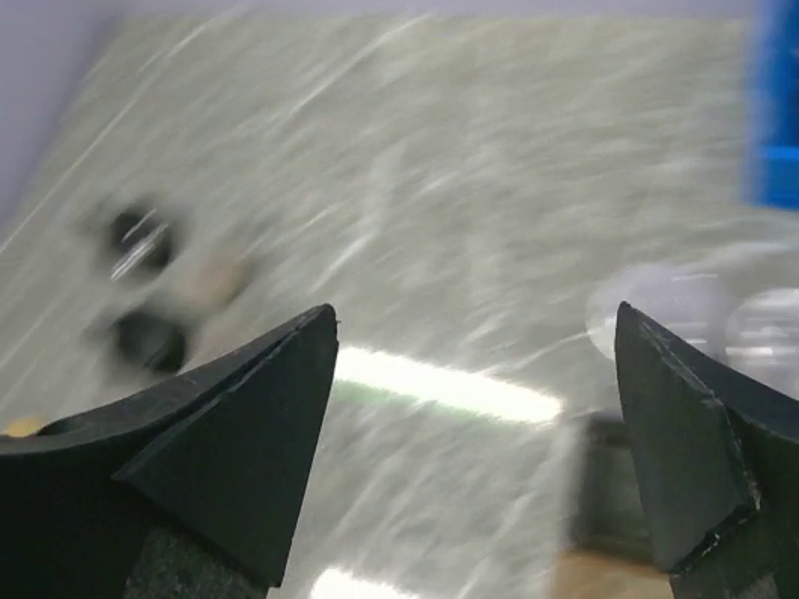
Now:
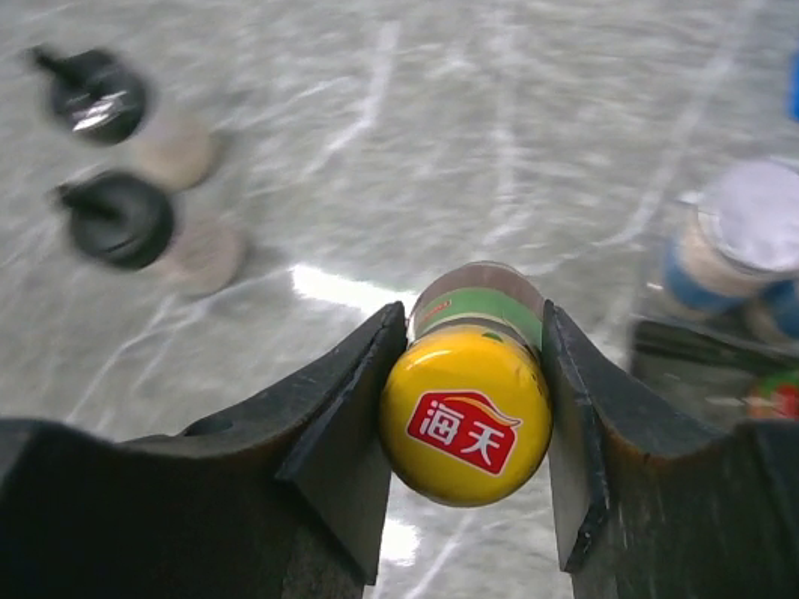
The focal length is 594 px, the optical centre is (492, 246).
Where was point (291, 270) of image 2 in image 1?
hidden
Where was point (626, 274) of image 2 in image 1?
[594, 366]
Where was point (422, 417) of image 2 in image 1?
moved
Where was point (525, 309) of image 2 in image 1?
moved
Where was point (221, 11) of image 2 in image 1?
[247, 158]
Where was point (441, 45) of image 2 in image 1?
[424, 168]
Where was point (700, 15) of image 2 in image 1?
[655, 115]
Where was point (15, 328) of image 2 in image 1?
hidden
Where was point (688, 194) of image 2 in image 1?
hidden
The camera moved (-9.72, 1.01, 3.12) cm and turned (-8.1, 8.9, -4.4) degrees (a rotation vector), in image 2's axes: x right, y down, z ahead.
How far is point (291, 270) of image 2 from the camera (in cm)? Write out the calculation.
Match in image 1: hidden, so can't triangulate
Depth by eye ≈ 45.6 cm
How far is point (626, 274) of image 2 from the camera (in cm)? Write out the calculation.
Match in image 1: (594, 366)
Lens distortion: small
With the camera's turn undone = (594, 366) rotated by (8.1, -8.9, 4.4) degrees = (494, 283)
Disparity in x = 494 - 626 = -132 px
Pixels from centre = 494 - 492 = 2 px
Depth = (focal length × move right - pixels from centre × move ahead) / disparity = (594 × (-9.72) - 2 × 3.12) / (-132) = (-5773.68 - 6.24) / (-132) = -5779.92 / (-132) = 43.8 cm
